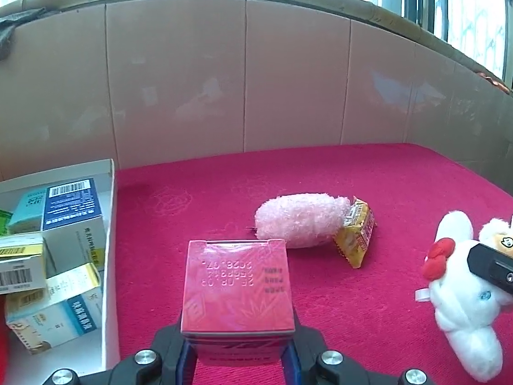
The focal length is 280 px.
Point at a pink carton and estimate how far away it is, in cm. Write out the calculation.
Position in the image: (238, 291)
Endpoints: (183, 303), (292, 302)
Size in pixels = √((292 - 183)² + (303 - 302)²) = 109 px
True size ≈ 3.2 cm
Depth = focal length × true size / size in pixels = 280 × 3.2 / 109 = 8.2 cm
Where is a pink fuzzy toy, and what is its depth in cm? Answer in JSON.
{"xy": [300, 220], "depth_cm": 20.8}
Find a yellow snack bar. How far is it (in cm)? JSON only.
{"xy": [356, 231], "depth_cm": 21.6}
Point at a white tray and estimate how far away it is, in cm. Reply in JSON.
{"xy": [110, 241], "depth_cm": 19.1}
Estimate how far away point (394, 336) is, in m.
0.165
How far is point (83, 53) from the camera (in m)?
0.282
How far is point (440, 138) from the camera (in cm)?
59.0
